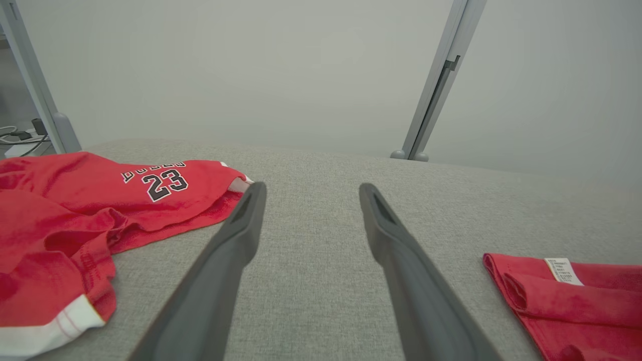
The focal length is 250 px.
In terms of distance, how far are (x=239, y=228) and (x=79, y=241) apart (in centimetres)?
18.9

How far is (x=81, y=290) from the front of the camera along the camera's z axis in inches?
6.36

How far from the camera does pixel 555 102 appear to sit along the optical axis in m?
0.611

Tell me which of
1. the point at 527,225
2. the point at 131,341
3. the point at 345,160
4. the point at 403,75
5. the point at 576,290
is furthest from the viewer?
the point at 403,75

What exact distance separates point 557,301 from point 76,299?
1.129ft

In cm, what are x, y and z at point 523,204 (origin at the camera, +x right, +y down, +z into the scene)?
(27.5, 4.3, 32.3)

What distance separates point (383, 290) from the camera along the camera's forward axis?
194mm

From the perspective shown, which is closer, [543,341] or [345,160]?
[543,341]

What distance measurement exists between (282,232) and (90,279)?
0.147 metres

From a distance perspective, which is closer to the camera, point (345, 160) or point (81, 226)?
point (81, 226)

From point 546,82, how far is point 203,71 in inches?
33.55

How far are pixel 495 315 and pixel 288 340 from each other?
16.1 cm

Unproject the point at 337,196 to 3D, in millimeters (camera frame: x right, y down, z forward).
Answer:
(21, 28, 289)

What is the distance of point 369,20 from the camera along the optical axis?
530 mm

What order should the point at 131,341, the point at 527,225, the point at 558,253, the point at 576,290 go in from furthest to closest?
1. the point at 527,225
2. the point at 558,253
3. the point at 576,290
4. the point at 131,341

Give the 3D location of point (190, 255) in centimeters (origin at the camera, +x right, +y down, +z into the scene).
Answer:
(-10.7, 6.9, 20.2)

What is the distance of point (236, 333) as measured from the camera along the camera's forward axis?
0.523ft

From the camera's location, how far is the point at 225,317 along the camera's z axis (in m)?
0.064

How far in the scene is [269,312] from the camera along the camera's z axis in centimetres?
17.3

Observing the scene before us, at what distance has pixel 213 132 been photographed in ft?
2.259

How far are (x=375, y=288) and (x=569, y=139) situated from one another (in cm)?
83.7

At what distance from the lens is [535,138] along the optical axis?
67.1 cm

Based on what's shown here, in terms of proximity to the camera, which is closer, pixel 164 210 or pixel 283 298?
pixel 283 298
